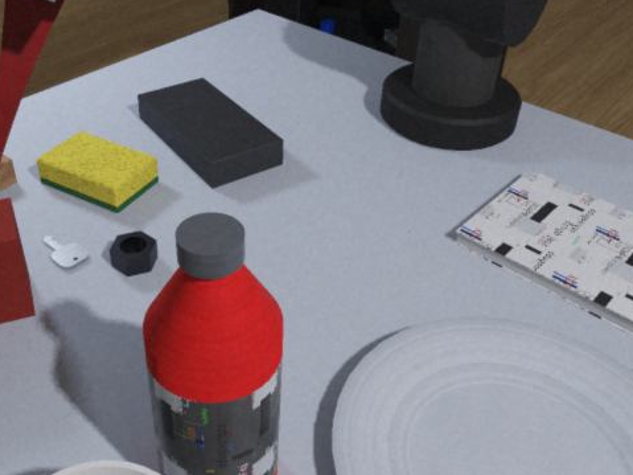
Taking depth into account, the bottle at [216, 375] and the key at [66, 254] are 28.3 cm apart.
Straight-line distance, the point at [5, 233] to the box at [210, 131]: 24.6 cm.
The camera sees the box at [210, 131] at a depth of 65.1 cm.
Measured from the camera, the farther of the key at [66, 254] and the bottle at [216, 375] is the key.
